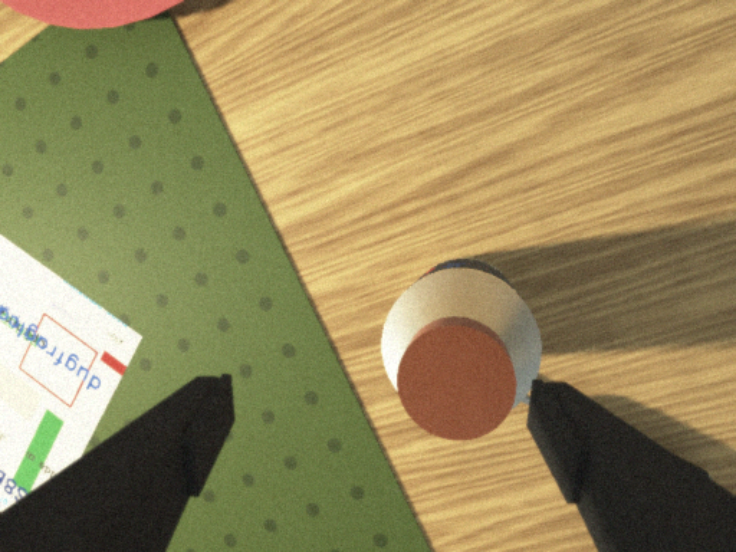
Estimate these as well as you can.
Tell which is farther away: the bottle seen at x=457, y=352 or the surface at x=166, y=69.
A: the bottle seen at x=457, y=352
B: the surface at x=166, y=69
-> B
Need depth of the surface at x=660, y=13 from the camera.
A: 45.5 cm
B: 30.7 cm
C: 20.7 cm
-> C
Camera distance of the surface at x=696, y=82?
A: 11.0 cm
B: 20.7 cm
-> B
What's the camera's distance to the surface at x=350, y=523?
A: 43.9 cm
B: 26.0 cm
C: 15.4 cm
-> B
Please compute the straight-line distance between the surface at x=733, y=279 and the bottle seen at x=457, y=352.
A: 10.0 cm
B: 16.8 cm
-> B
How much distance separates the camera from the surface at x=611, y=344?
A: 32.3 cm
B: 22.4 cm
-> B
